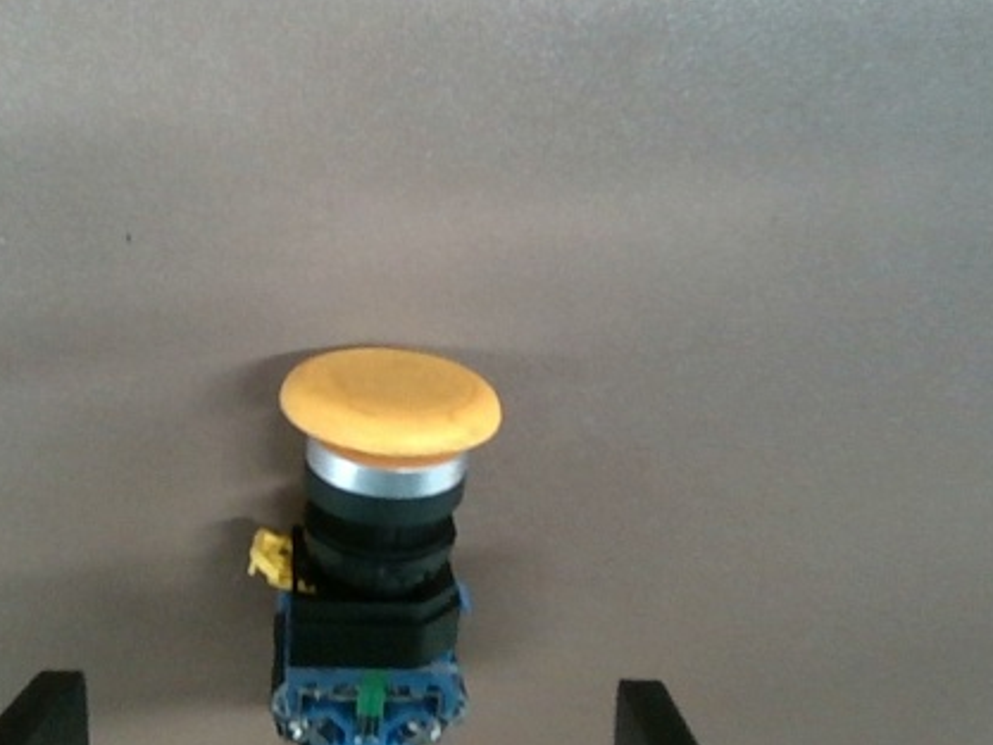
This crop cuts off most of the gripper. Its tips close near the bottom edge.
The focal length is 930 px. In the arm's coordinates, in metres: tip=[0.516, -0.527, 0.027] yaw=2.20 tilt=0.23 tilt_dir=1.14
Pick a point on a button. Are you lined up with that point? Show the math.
Button: pixel (372, 560)
Where the gripper would land: (349, 701)
Error right in the image ~ 0.005 m
Error up in the image ~ 0.029 m
Image right, in the arm's axes = (cos(yaw), sin(yaw)) = (cos(2.20), sin(2.20)) = (-0.589, 0.808)
Image up, in the arm's axes = (-sin(yaw), cos(yaw)) = (-0.808, -0.589)
Move = error right * image right + error up * image up = 0.005 * (-0.589, 0.808) + 0.029 * (-0.808, -0.589) = (-0.026, -0.013) m
Goal = tip + move = (0.516, -0.527) + (-0.026, -0.013) = (0.490, -0.540) m
Length of the move = sqrt((-0.026)**2 + (-0.013)**2) = 0.029 m
Lined up (within 0.02 m)? 0.029 >= 0.02, so no
